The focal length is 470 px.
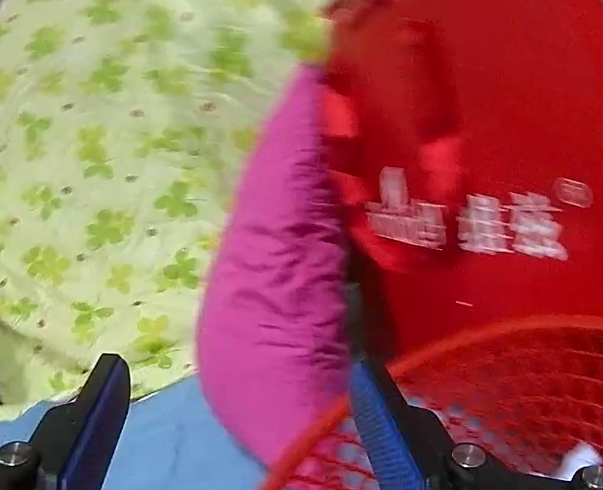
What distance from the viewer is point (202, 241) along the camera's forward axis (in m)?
1.057

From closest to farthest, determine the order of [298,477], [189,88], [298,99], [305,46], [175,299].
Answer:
[298,477], [298,99], [305,46], [189,88], [175,299]

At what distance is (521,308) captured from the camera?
0.273m

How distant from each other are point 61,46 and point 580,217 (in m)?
1.238

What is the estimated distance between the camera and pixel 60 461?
72 millimetres

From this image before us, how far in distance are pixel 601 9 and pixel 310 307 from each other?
1.059ft

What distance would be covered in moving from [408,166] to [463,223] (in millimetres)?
61

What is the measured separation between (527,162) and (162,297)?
925mm

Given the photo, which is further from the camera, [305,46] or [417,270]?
[305,46]

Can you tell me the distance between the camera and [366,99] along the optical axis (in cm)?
35.3

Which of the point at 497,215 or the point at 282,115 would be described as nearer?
the point at 497,215

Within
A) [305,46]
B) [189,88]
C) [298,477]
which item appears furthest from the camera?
[189,88]

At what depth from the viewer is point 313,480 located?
0.794 ft

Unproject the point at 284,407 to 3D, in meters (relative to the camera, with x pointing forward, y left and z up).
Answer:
(0.399, 0.013, -0.144)

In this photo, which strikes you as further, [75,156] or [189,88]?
[75,156]

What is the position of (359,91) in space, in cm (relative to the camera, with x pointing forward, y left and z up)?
(36.1, -4.9, 12.2)

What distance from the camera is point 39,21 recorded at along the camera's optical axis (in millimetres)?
1025

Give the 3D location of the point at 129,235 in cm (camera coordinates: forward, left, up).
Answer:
(108.7, 41.8, 2.4)

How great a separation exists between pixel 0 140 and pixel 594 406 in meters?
1.340

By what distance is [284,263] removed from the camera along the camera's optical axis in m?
0.404

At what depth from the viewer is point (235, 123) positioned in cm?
82.7

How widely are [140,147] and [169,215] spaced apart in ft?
0.602

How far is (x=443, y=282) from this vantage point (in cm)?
34.0
